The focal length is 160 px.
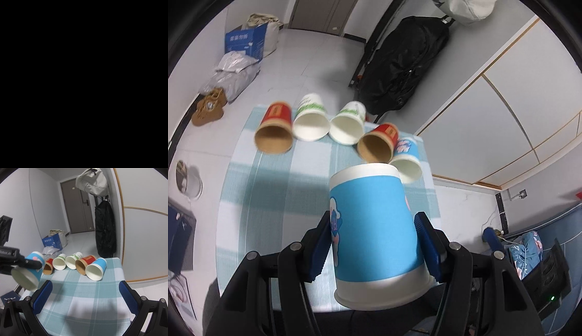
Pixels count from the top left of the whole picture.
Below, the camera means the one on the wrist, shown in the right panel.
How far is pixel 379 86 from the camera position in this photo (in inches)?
19.71

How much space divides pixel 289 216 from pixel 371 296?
196 mm

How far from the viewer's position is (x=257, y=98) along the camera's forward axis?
27.87 inches

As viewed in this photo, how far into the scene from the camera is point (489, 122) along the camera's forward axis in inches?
17.49

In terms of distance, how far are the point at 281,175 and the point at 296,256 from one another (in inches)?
8.16

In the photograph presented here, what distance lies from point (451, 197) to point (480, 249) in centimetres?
52.5

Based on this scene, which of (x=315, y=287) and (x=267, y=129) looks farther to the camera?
(x=267, y=129)

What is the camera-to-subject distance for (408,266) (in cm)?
7.5

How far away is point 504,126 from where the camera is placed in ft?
1.48

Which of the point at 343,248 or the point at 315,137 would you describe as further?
the point at 315,137

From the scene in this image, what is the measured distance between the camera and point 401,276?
0.231 ft

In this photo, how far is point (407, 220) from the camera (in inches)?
3.64

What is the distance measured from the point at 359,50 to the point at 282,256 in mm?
2225

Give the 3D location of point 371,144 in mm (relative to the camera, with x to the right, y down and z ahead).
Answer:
(-6, -66, 330)

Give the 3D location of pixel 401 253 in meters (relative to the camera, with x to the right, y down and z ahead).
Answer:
(0.015, 0.042, 0.078)

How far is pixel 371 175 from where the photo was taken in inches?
3.79

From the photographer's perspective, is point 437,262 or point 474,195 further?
point 474,195

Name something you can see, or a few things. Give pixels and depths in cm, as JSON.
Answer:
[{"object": "blue paper cup", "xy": [375, 232], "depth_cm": 8.1}, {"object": "checked tablecloth", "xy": [272, 196], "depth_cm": 21.3}]
